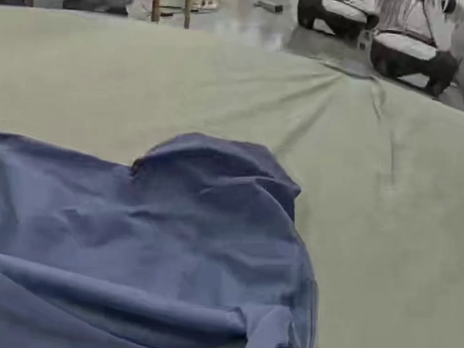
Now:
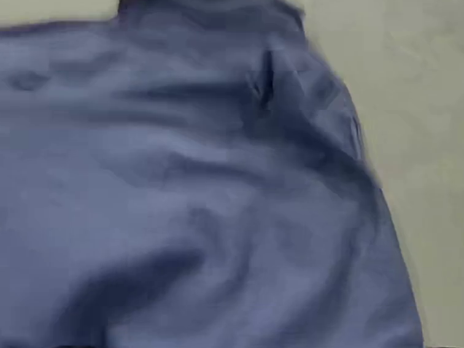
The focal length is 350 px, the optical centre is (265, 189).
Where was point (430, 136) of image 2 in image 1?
[380, 336]
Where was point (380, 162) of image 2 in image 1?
out of view
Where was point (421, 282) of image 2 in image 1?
out of view
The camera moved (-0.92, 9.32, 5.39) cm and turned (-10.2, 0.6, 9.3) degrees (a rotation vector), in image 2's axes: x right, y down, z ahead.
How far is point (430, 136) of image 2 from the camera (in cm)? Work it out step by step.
In image 1: (380, 336)
Lens distortion: too large to triangulate
Depth by eye ≈ 22.5 cm
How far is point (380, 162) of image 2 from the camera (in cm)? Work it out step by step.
In image 1: out of view, so can't triangulate
Depth by eye ≈ 20.0 cm
